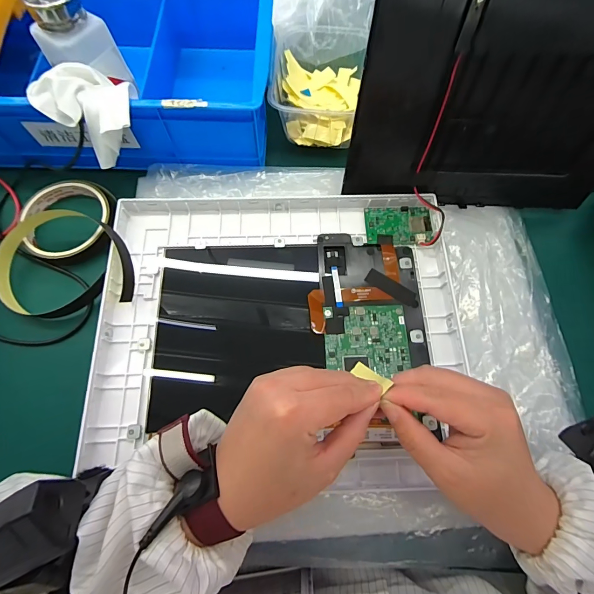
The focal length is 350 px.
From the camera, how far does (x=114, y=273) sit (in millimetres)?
308

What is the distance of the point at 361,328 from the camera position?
0.971 ft

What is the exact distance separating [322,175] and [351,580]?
13.96 inches

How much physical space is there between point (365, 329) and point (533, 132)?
22.0 cm

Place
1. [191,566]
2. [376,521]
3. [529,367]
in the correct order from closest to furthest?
[191,566] → [376,521] → [529,367]

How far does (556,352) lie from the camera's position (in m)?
0.30

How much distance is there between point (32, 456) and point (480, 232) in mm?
451

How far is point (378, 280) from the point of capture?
0.32 m

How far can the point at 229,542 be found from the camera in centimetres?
20.3

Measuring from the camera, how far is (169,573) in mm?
163

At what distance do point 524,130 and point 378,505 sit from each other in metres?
0.33

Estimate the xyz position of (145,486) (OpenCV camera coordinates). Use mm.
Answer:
(-80, 100, 183)

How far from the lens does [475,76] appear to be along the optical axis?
255mm

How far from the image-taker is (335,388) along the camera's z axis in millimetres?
194

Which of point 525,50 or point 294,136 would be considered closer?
point 525,50

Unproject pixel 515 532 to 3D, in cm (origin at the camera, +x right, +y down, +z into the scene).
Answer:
(12.4, 13.3, 19.6)

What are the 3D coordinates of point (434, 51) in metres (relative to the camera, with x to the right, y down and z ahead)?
(0.094, -0.169, 0.237)

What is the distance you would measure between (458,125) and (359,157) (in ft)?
0.27

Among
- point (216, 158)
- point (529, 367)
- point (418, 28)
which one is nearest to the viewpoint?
point (418, 28)

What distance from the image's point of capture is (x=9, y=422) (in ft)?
0.98

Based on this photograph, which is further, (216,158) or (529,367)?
(216,158)

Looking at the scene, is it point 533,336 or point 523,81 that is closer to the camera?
point 523,81

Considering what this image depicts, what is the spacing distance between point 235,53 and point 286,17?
0.248 ft
